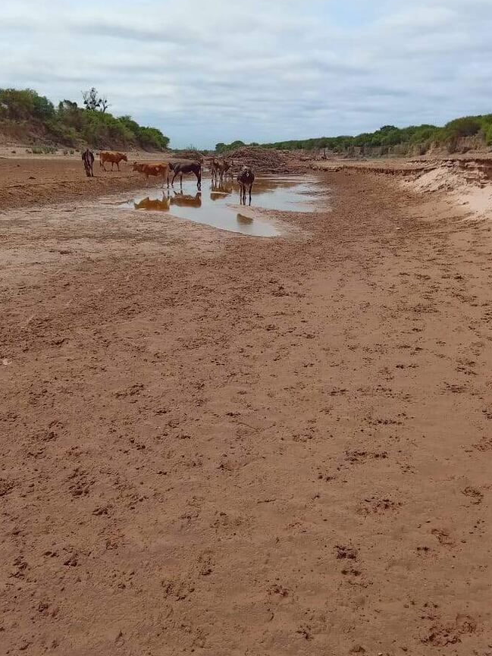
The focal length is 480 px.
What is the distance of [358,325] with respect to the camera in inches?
242

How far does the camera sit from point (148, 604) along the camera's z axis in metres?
2.56

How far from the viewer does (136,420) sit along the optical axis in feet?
13.7

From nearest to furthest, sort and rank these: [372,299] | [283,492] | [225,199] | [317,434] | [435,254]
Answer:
[283,492] → [317,434] → [372,299] → [435,254] → [225,199]

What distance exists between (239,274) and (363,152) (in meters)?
69.8

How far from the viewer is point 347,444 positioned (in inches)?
151

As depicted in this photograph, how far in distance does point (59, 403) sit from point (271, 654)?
9.67 ft

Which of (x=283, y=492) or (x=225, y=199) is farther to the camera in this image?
(x=225, y=199)

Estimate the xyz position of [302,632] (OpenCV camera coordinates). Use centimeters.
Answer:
(28, 150, 238)

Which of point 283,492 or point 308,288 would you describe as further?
point 308,288

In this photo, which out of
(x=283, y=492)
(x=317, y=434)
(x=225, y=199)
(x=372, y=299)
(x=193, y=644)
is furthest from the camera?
(x=225, y=199)

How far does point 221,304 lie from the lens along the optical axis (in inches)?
278

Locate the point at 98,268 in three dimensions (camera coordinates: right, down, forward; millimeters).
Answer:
(-2719, -1088, 8957)

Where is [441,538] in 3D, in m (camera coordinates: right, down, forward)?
(1.17, 1.26, 2.88)

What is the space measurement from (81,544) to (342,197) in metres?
22.0

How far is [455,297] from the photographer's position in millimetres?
7012

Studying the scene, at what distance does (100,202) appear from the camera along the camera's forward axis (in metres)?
18.9

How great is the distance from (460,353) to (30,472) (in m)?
4.31

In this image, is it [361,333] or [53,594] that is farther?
[361,333]

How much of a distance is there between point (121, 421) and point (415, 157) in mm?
52523

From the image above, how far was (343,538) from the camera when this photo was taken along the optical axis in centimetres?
292

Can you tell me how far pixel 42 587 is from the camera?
266cm

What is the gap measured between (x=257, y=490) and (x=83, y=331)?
140 inches
